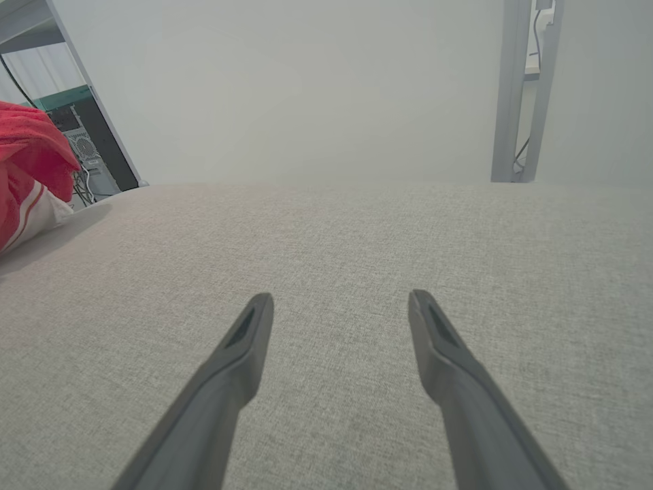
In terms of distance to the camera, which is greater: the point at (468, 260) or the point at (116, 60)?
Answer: point at (116, 60)
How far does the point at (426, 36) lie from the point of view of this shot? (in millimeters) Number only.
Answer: 520
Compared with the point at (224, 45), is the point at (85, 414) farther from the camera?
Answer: No
